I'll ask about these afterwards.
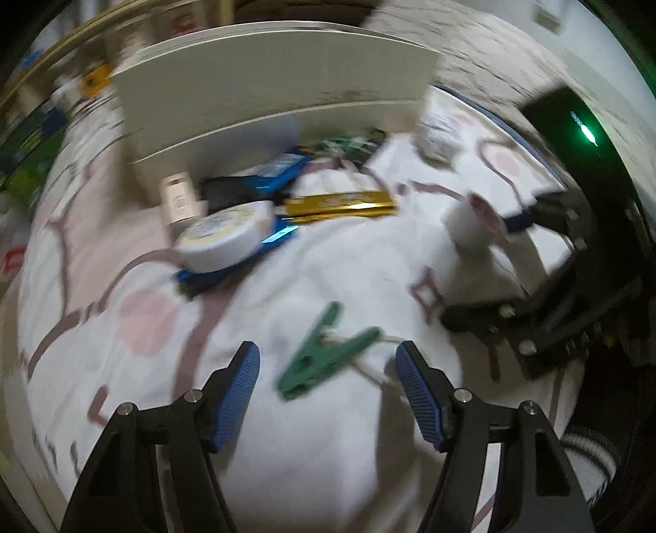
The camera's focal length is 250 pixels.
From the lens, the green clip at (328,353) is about 115 mm away.
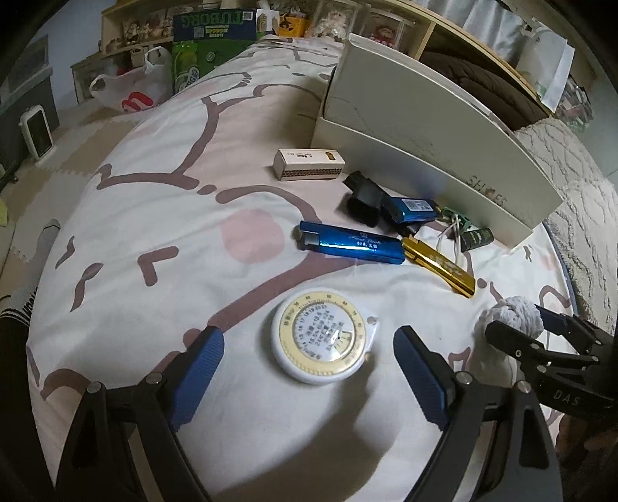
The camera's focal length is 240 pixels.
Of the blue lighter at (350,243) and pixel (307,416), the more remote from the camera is the blue lighter at (350,243).
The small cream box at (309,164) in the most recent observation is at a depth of 170 mm.
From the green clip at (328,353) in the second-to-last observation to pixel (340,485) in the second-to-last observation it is 68 mm.
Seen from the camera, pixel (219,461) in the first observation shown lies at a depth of 91 mm.
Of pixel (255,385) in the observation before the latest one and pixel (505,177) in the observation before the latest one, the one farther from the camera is pixel (505,177) in the observation before the latest one.
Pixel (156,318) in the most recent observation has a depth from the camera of 104 mm.
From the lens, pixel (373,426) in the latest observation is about 105 mm away.
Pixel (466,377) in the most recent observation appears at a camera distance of 65 mm.
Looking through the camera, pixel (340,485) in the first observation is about 91 mm away.
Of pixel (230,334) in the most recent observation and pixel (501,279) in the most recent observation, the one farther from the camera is pixel (501,279) in the most recent observation.
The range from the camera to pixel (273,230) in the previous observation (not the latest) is 143 mm.
